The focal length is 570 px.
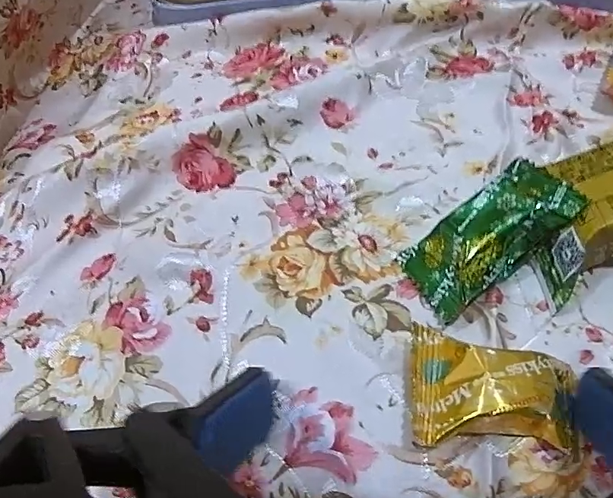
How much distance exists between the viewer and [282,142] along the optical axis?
220 millimetres

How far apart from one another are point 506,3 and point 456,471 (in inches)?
8.10

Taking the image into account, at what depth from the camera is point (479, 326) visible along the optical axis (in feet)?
0.54

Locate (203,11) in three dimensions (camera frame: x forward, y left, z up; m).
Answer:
(0.269, 0.057, 0.119)

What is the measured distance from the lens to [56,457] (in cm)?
8.2

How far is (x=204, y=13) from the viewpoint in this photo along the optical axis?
269 millimetres

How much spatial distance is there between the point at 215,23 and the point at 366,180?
130mm

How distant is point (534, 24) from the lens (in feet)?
0.78

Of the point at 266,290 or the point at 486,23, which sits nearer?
the point at 266,290

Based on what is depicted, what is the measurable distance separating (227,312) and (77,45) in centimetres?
21.1

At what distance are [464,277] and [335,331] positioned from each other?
4.2cm

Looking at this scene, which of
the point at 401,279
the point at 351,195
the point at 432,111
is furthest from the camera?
the point at 432,111

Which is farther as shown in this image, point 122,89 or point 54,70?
point 54,70

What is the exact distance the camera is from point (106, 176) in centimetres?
21.7

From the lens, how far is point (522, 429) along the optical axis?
5.41 inches

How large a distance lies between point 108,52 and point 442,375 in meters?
0.25

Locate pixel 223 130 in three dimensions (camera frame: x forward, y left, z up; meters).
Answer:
(0.219, 0.034, 0.046)

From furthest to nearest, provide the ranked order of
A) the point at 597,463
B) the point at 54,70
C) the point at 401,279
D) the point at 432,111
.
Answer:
the point at 54,70
the point at 432,111
the point at 401,279
the point at 597,463

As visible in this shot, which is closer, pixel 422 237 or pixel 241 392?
pixel 241 392

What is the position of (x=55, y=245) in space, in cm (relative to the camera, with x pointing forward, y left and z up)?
(20.7, 9.9, 0.1)

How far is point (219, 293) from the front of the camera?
0.604ft

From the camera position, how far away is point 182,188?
21.3 centimetres

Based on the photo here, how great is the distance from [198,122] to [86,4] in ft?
0.61
